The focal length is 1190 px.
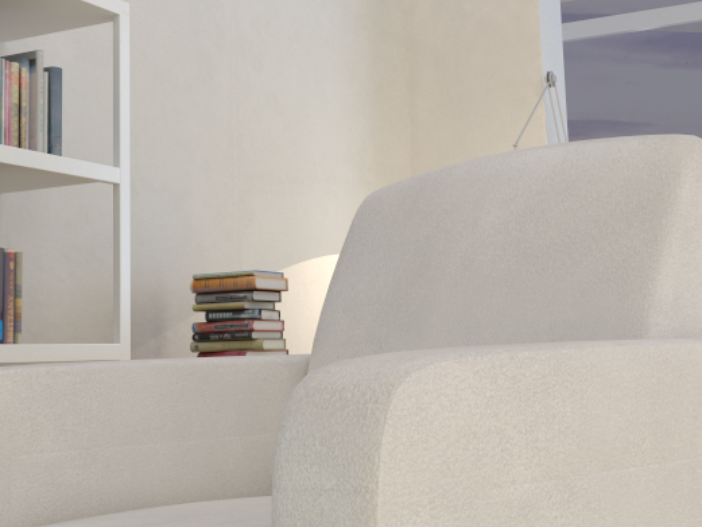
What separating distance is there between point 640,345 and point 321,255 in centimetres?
398

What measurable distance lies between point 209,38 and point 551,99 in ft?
6.22

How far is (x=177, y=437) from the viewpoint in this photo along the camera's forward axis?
1690 millimetres

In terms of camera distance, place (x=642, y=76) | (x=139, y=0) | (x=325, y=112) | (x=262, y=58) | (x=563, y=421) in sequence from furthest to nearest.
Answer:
(x=642, y=76) > (x=325, y=112) > (x=262, y=58) > (x=139, y=0) > (x=563, y=421)

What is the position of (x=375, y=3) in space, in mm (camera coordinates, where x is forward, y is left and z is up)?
(5706, -117, 1257)

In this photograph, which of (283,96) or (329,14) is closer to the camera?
(283,96)

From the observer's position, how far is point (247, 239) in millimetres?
4572

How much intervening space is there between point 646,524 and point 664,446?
8cm

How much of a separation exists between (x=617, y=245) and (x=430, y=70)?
4562mm

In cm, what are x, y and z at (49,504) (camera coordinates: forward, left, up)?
(155, 38, -31)

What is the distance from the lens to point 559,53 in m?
5.92

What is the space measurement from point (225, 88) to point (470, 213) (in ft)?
9.68

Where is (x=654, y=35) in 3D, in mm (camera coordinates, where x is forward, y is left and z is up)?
(12841, -3313, 2484)

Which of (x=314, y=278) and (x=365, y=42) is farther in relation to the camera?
(x=365, y=42)

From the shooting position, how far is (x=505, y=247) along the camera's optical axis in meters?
1.60

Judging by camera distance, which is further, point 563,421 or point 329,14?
point 329,14

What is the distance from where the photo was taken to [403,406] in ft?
2.96

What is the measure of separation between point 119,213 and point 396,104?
2.87 meters

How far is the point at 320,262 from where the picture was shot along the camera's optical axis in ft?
16.6

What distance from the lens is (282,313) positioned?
15.6ft

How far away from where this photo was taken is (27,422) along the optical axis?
154cm

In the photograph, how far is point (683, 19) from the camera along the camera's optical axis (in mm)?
7916

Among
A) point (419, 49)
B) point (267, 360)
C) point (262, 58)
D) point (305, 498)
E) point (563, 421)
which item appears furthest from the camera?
point (419, 49)
